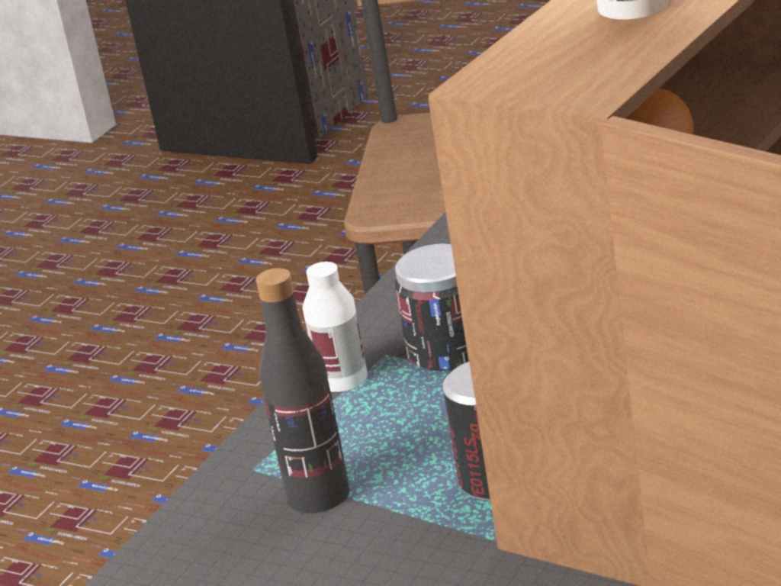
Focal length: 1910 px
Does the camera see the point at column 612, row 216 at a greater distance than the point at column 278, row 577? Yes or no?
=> no
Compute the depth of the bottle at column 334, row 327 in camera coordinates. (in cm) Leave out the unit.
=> 189
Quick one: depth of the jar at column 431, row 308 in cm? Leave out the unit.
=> 188
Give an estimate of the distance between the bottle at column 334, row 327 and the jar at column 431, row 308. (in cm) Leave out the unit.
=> 10
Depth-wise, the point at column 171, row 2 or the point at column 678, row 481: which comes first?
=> point at column 678, row 481
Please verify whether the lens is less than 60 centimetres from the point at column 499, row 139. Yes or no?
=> no
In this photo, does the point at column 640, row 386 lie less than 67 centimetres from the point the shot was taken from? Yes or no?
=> no
